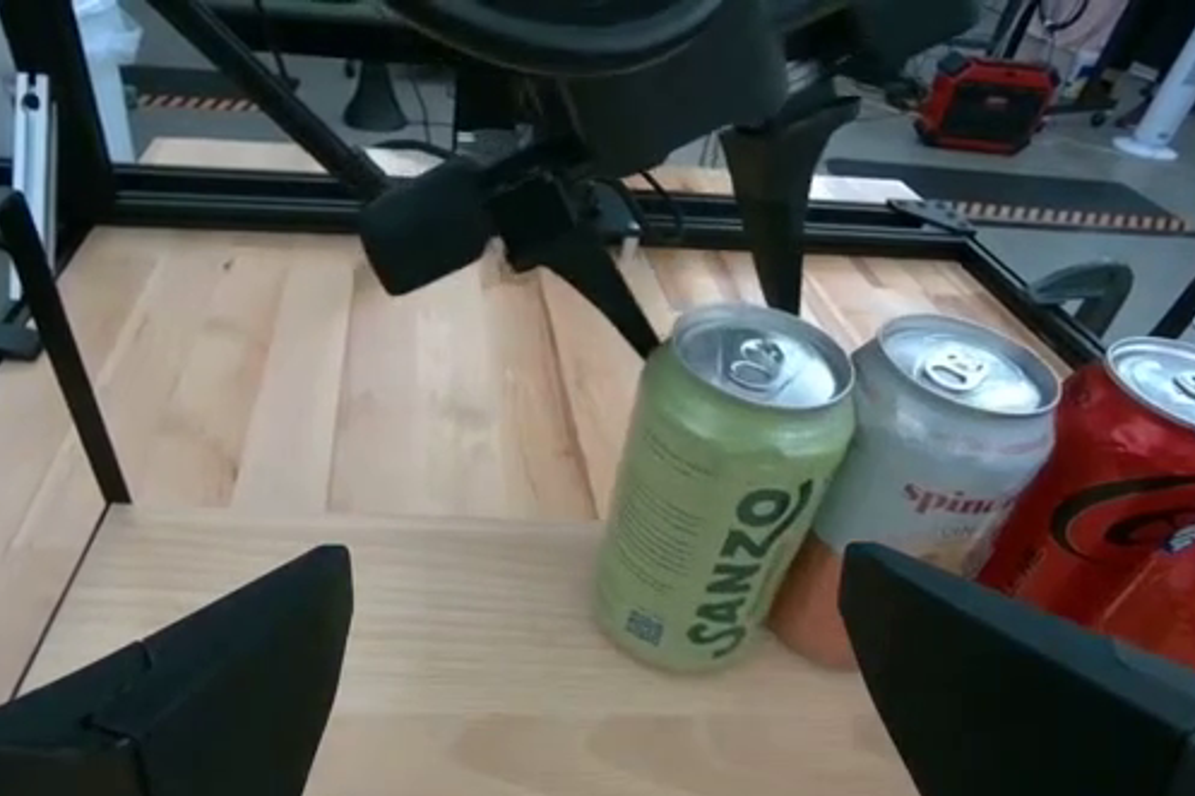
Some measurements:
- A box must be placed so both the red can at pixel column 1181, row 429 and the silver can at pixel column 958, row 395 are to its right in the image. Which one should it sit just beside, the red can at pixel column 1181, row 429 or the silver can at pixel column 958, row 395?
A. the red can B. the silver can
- B
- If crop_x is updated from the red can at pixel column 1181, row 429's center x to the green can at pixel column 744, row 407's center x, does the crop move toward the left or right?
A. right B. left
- B
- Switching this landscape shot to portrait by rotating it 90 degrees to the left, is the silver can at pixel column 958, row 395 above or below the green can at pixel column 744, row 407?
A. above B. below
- A
